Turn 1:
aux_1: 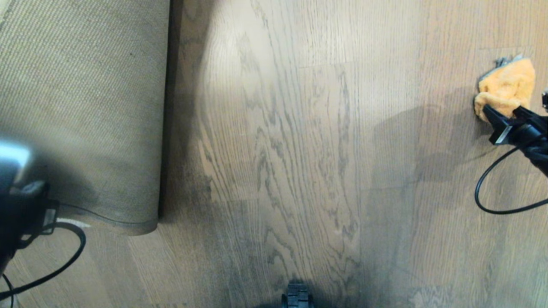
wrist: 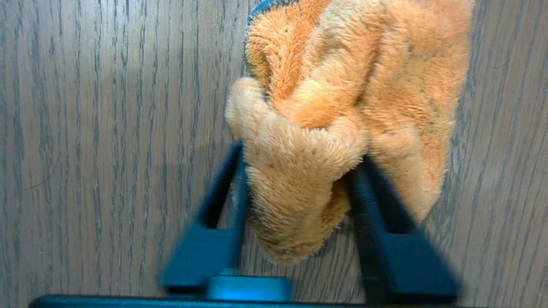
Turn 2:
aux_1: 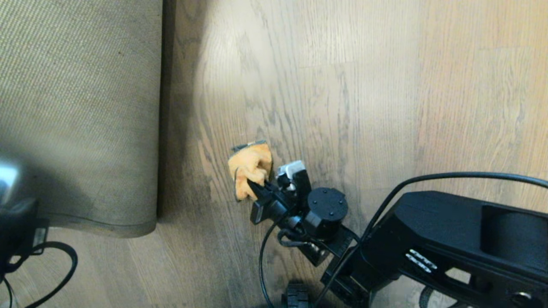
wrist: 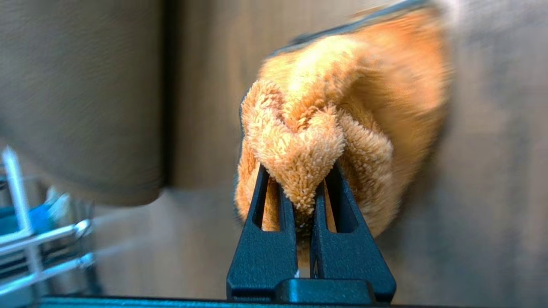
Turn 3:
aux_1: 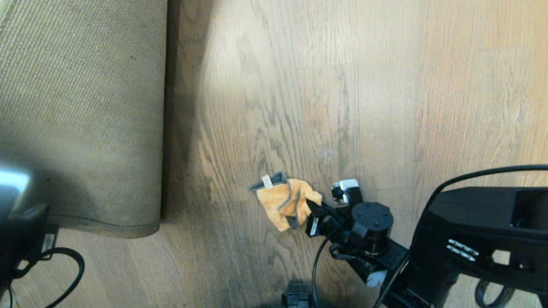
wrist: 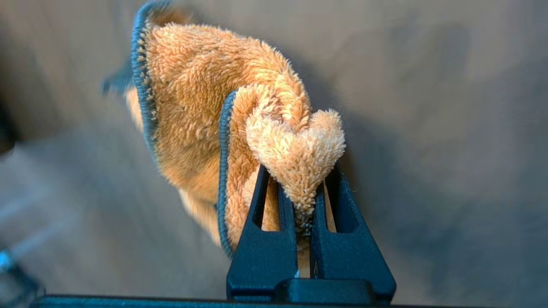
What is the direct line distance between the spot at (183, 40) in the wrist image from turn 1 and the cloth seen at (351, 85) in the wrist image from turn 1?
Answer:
roughly 85 millimeters
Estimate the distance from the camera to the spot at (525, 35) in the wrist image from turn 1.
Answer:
Around 148 millimeters.
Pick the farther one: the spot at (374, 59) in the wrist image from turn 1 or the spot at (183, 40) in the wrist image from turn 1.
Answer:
My answer is the spot at (183, 40) in the wrist image from turn 1.
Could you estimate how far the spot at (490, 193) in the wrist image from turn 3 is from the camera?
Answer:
About 130 millimeters from the camera.
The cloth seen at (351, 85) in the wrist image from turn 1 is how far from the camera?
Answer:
Its depth is about 98 millimeters.
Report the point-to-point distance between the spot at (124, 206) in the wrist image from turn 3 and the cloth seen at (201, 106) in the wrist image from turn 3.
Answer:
I get 261 millimeters.
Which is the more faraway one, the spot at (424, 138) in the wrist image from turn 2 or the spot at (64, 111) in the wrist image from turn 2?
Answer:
I think the spot at (64, 111) in the wrist image from turn 2.
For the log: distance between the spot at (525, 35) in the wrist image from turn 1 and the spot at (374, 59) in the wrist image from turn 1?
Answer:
Roughly 114 millimeters.
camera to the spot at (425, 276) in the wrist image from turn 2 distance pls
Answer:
Maybe 156 millimeters.
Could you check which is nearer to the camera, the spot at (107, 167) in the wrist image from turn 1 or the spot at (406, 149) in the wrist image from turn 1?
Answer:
The spot at (406, 149) in the wrist image from turn 1 is closest.
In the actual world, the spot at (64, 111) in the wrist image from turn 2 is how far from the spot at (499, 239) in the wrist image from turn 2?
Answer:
About 323 millimeters apart.
